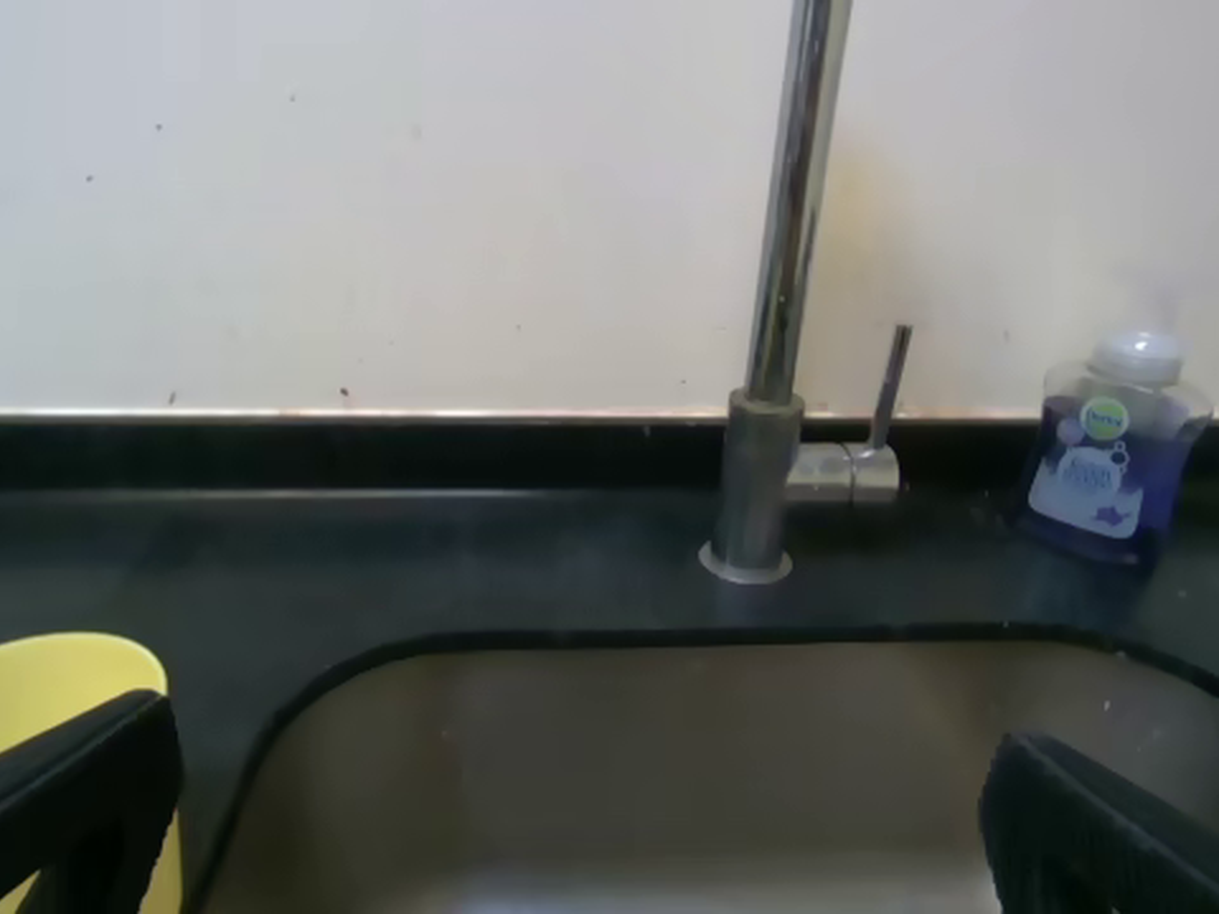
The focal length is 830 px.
Question: Let me know the length of the soap bottle at column 1123, row 415. Report lengths in cm. A rough figure will do. Return JSON.
Answer: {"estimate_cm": 11}

Question: What's the z-distance of the yellow cup at column 79, row 658 from the camera? Report lengths in cm. A rough figure will do. Return JSON.
Answer: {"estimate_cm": 25}

